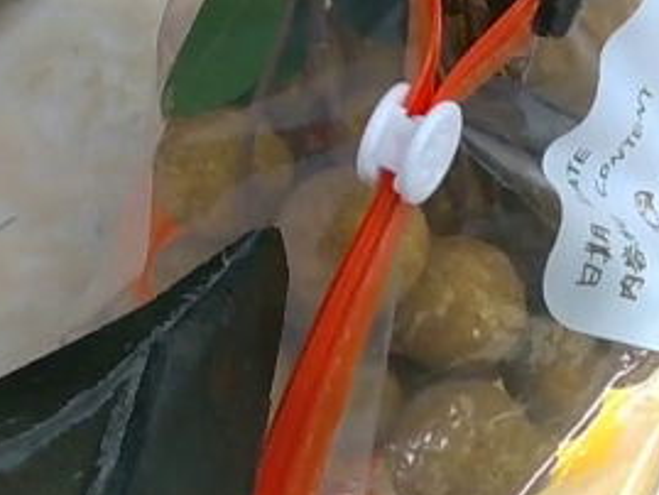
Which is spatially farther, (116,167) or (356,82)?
(116,167)

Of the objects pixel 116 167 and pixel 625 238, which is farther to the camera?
pixel 116 167

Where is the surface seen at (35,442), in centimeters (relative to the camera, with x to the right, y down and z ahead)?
(-2.2, 1.5, 7.9)

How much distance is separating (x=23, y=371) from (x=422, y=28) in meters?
0.070

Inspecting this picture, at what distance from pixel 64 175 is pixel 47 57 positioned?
4.5cm

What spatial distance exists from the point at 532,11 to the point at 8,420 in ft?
0.279

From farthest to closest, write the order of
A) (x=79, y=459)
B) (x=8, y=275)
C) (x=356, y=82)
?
(x=8, y=275)
(x=356, y=82)
(x=79, y=459)

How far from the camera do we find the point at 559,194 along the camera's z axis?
167 millimetres

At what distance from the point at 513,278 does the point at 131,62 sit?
8.91 inches

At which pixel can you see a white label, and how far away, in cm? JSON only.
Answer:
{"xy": [643, 207], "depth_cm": 17.8}

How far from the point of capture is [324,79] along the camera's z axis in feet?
0.539

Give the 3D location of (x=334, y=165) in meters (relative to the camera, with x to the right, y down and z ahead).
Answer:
(0.001, -0.014, 0.162)

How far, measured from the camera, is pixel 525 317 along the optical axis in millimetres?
176

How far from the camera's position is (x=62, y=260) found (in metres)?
0.345

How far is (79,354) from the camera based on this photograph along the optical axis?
104 millimetres

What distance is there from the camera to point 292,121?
171 mm

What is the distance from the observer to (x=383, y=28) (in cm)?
15.0

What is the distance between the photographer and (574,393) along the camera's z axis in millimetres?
182
